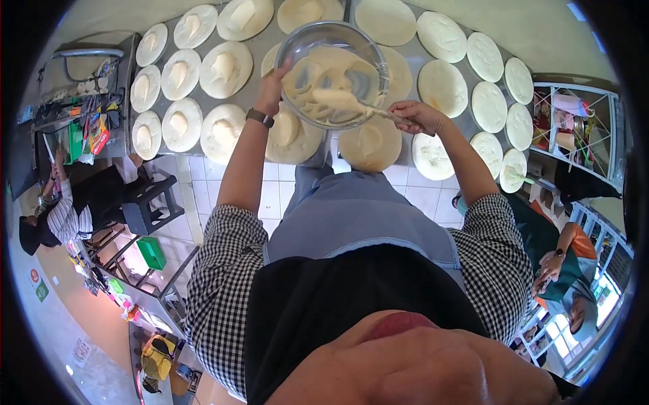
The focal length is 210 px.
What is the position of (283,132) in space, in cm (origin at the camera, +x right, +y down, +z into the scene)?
(-11.9, -19.5, 57.5)

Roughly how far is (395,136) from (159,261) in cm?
255.0

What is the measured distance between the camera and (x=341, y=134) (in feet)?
1.937

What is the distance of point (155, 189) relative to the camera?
1380 mm

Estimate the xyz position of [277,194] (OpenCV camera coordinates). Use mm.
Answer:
(-321, -36, 1410)

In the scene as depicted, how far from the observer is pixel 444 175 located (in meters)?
0.637

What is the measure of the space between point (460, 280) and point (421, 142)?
0.517 metres

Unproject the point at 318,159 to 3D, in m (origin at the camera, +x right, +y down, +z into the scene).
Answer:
(-0.016, -0.123, 0.632)

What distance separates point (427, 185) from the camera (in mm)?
1370

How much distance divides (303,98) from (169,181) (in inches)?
61.81

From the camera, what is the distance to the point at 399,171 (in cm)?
135.6

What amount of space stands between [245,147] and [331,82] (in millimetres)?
274

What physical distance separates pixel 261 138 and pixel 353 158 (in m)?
0.325

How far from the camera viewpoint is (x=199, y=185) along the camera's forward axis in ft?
4.730

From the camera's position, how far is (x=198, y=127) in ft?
1.922

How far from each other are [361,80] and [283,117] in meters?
0.241

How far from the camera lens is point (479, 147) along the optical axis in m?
0.581

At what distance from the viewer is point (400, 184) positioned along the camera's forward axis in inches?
54.46
